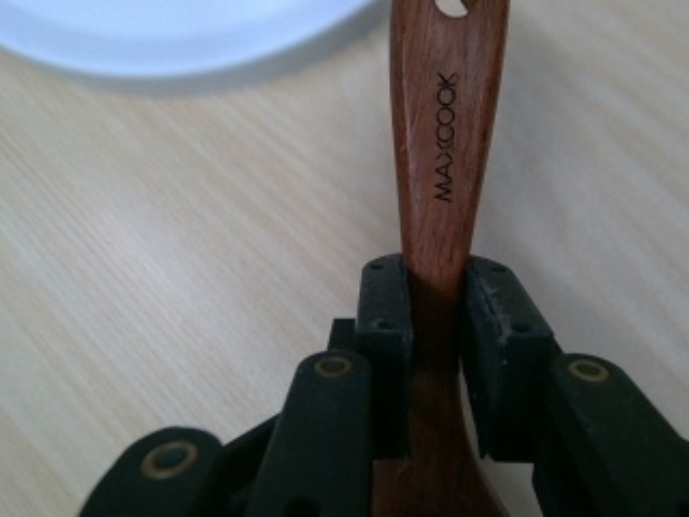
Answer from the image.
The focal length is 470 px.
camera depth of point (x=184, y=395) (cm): 13.7
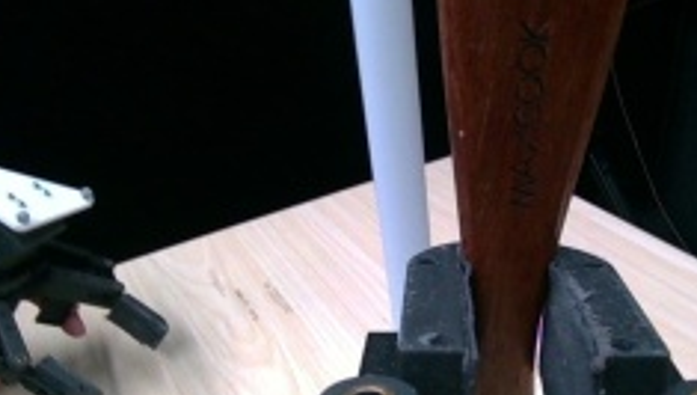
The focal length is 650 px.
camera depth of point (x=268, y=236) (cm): 63.0
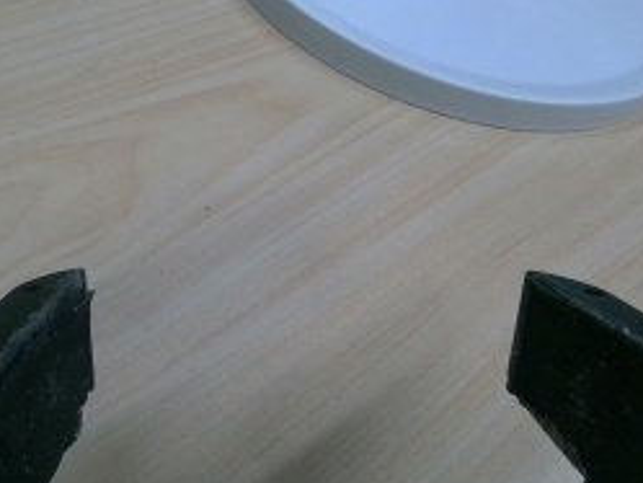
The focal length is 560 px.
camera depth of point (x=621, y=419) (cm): 8.0
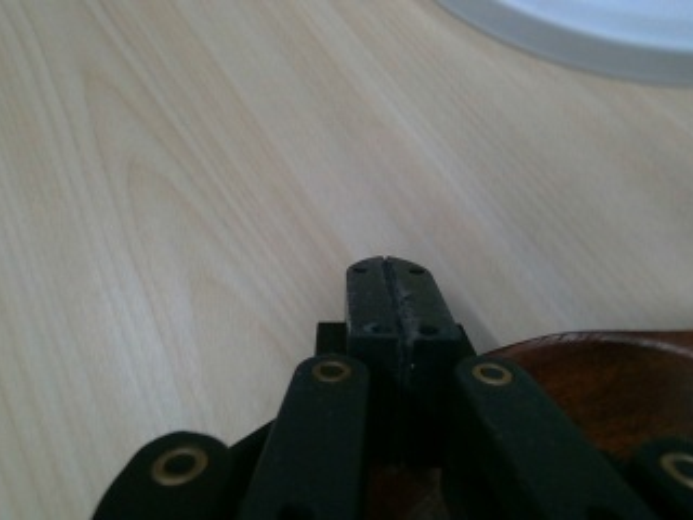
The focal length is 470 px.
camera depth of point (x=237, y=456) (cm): 6.0
